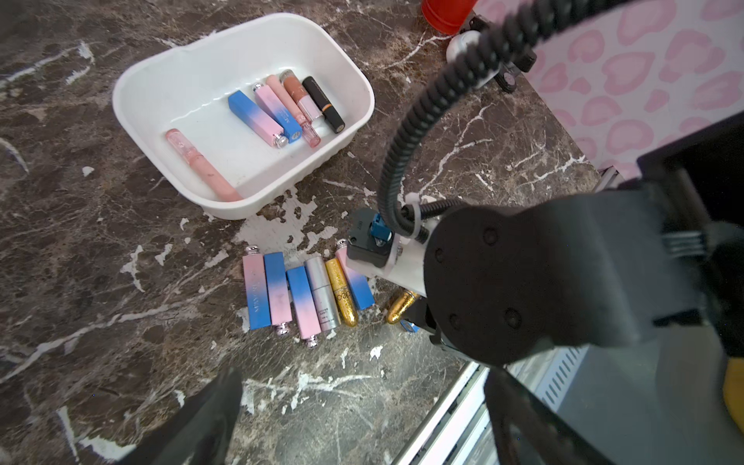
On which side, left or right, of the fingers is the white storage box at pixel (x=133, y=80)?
Left.
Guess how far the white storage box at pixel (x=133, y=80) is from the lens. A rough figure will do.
9 inches.
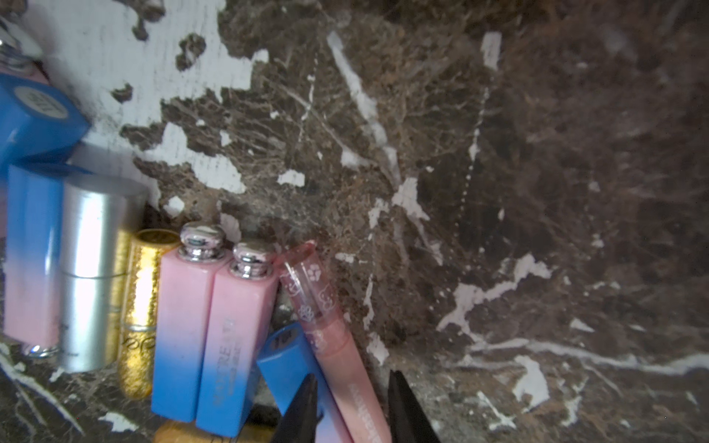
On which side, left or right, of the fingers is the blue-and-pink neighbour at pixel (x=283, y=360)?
Left.
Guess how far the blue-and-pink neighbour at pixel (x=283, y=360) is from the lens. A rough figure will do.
4 inches.
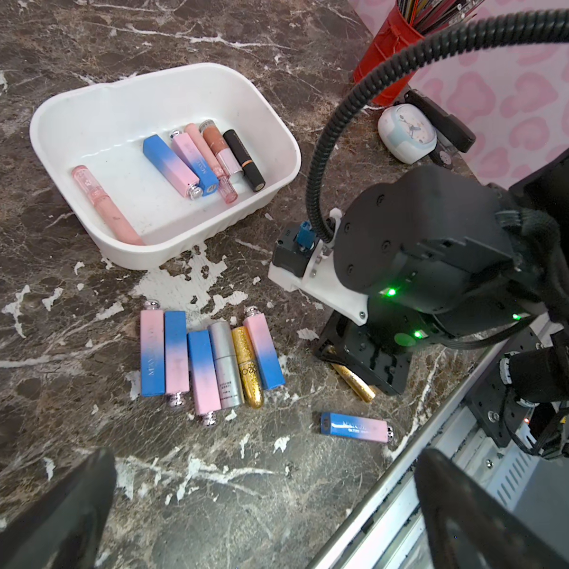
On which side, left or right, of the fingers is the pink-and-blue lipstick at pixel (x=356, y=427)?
Right.
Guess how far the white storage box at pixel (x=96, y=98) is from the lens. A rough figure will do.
12 inches.
